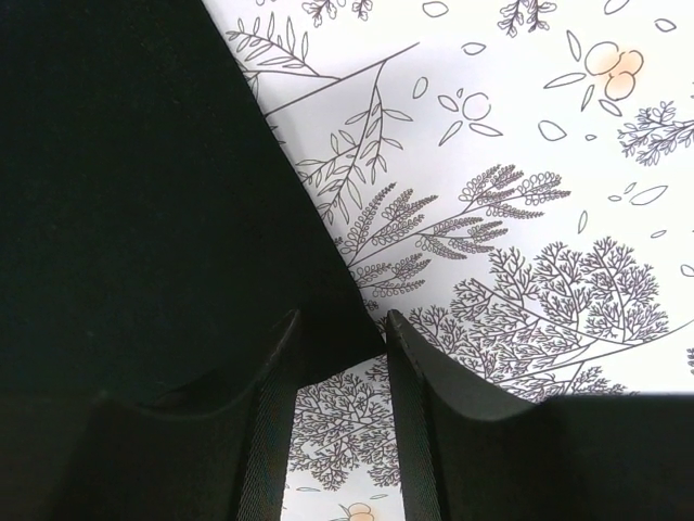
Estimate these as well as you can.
Give the depth of point (18, 267) relative to the camera.
[1] 659 mm
[2] 149 mm
[3] 71 mm
[4] 314 mm
=> [2] 149 mm
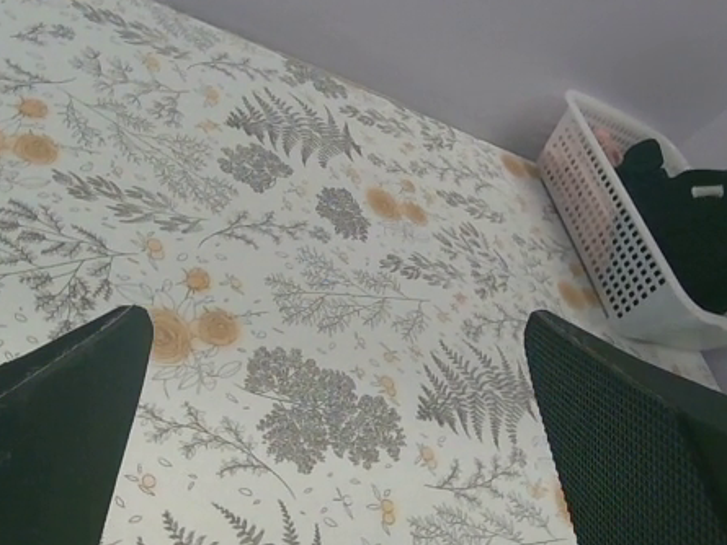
Give the depth of point (608, 8) relative to the camera.
[1] 1073 mm
[2] 1537 mm
[3] 523 mm
[4] 749 mm
=> [4] 749 mm
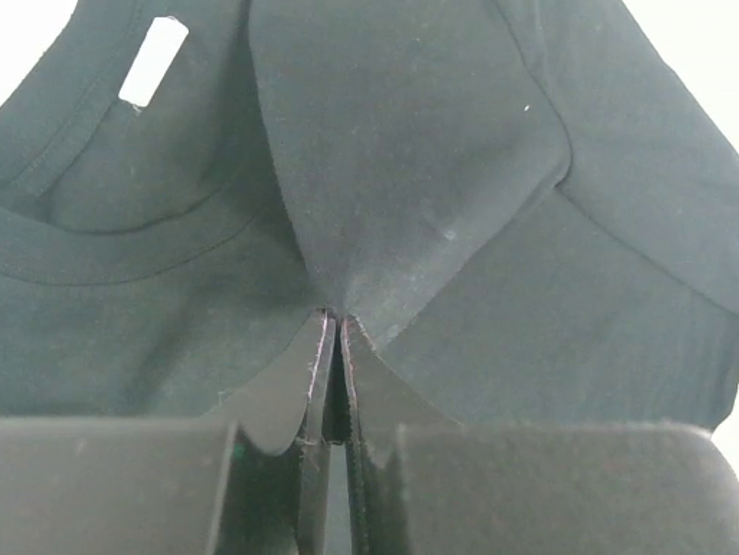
Give the depth of point (538, 346) relative to the camera.
[1] 409 mm
[2] 208 mm
=> [1] 409 mm
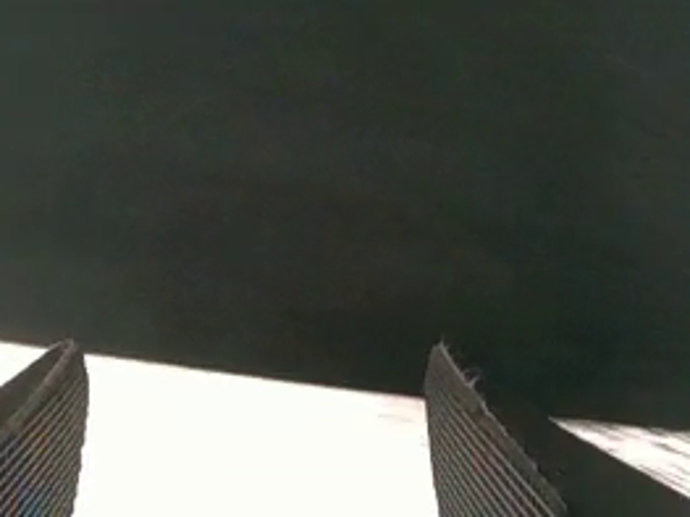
Give the depth of point (547, 182) relative to the camera.
[1] 779 mm
[2] 1674 mm
[3] 169 mm
[4] 363 mm
=> [3] 169 mm
